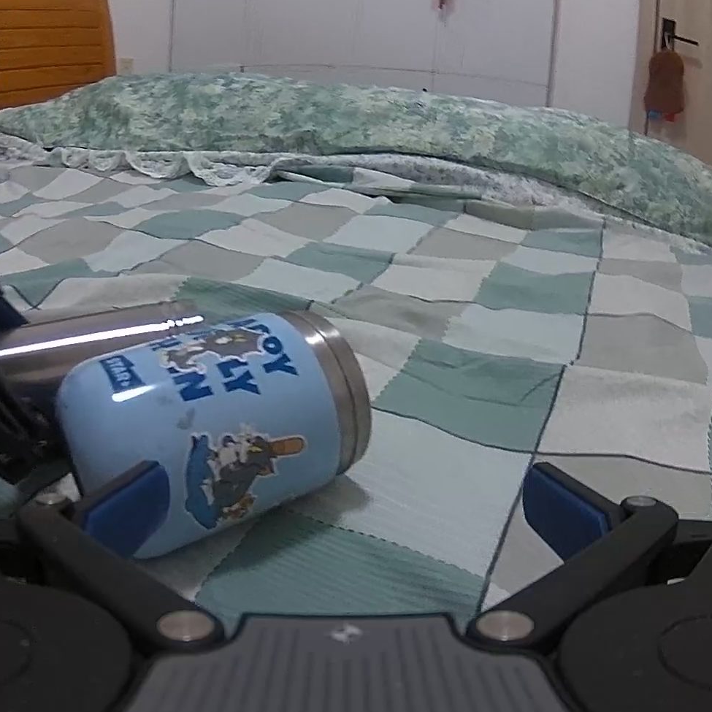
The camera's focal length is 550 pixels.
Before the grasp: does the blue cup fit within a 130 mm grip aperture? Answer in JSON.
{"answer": true}

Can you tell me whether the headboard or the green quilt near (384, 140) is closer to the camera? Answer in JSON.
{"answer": "green quilt"}

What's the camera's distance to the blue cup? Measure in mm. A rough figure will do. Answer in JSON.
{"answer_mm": 184}

